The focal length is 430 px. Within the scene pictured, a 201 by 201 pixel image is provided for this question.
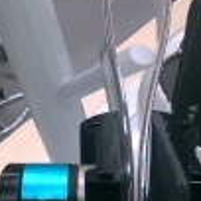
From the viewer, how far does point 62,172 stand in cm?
9.2

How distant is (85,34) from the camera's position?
1791mm

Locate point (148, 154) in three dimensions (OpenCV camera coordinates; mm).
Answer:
(11, 13, 98)

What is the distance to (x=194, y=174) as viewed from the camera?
0.273 feet

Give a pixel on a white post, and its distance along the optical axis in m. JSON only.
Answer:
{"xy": [14, 18], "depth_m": 0.145}

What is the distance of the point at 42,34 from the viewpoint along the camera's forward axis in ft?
0.491

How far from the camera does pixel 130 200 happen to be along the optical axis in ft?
0.298

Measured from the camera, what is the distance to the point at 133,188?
92 mm

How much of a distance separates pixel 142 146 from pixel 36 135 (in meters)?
0.353

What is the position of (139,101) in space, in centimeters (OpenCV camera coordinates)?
(0.9, 0.0, 10.6)

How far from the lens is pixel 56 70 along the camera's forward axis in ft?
0.512

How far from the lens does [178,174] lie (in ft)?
0.274
